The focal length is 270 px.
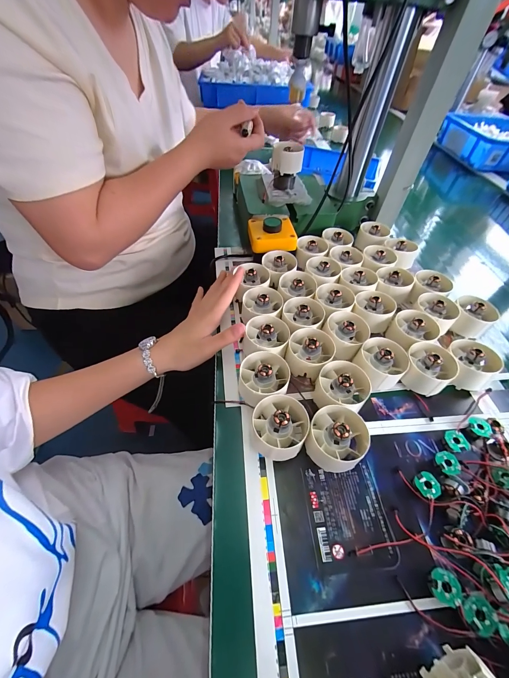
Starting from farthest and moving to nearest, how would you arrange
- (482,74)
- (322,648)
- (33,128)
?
(482,74)
(33,128)
(322,648)

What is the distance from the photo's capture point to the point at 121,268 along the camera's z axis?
490mm

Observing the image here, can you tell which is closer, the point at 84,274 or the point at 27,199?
the point at 27,199

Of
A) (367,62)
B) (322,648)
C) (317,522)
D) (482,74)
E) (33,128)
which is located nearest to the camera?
(322,648)

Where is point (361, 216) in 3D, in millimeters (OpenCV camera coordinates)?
(210, -240, 537)

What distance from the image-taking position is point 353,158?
48.5 centimetres

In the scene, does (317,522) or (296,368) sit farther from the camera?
(296,368)

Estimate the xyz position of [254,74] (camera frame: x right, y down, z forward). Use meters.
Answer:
(-0.001, -1.024, 1.058)

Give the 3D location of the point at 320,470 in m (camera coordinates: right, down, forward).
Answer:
(0.062, 0.123, 0.256)

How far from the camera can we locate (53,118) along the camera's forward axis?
0.974 feet

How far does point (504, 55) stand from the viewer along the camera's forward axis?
0.909m

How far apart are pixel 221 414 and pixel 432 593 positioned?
0.217 meters

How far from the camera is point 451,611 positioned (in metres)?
0.197

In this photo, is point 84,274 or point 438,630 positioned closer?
point 438,630

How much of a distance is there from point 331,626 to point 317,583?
23 mm

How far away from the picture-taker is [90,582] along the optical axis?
287 mm

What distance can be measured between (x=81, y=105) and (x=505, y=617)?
614 mm

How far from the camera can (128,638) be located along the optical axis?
12.07 inches

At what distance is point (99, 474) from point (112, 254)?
31.6cm

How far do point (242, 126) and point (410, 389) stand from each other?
44.0cm

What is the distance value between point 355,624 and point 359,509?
72 mm

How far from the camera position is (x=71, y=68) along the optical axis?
29.4 cm

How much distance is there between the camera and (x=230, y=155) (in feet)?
1.449
